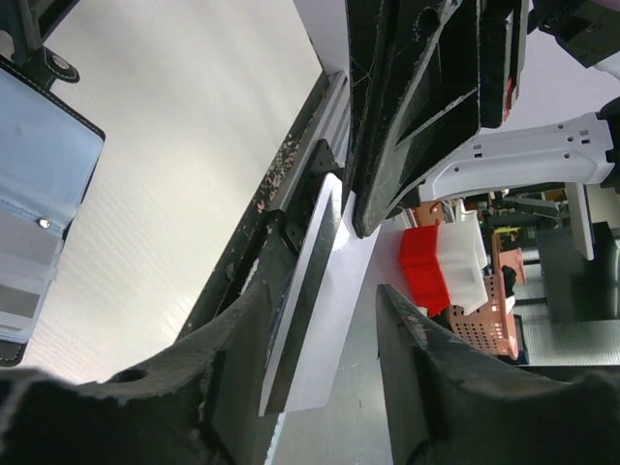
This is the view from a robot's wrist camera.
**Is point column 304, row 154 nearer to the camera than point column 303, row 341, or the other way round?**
Point column 303, row 341.

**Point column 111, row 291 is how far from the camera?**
28.6 cm.

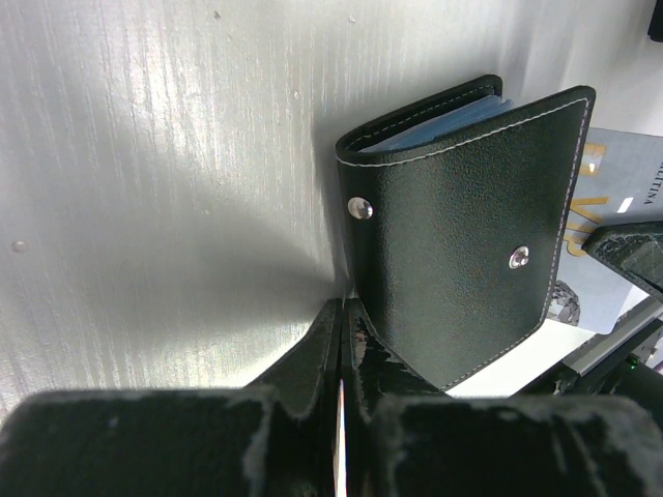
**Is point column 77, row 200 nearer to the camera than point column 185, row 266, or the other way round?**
Point column 77, row 200.

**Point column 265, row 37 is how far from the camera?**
9.7 cm.

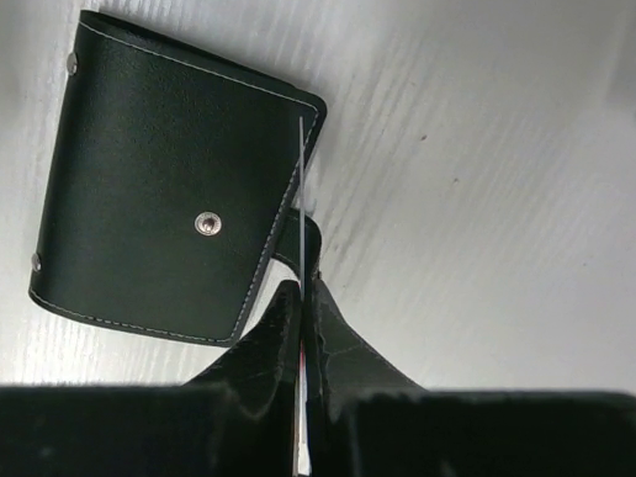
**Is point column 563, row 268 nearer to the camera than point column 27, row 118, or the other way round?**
Point column 27, row 118.

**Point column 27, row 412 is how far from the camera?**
3.3 cm.

